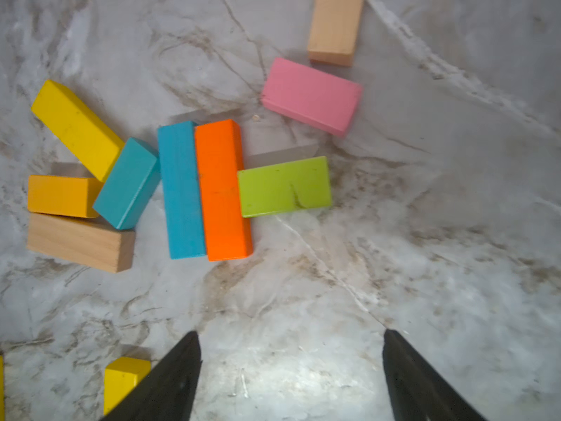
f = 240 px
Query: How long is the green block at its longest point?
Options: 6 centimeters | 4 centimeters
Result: 6 centimeters
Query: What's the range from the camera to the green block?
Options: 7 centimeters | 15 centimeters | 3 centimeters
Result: 15 centimeters
